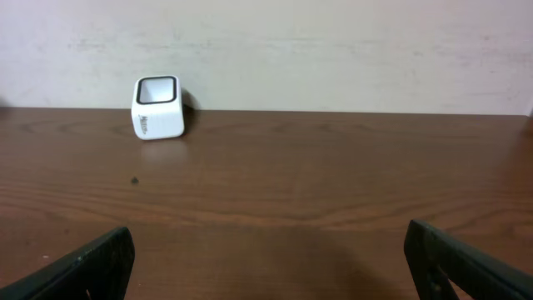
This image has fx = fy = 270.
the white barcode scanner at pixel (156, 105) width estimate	0.084 m
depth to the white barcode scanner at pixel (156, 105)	0.471 m
